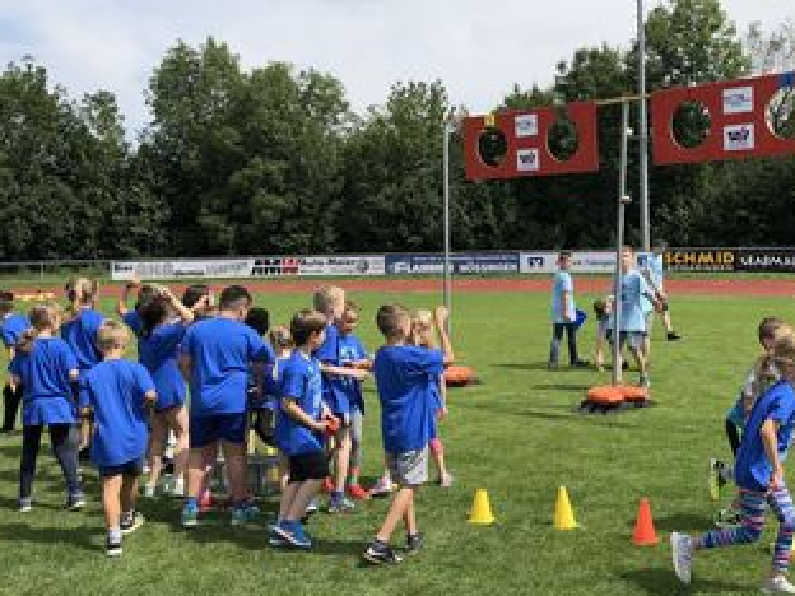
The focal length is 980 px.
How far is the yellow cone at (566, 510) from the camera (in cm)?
752.5
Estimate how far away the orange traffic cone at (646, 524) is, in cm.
713.7
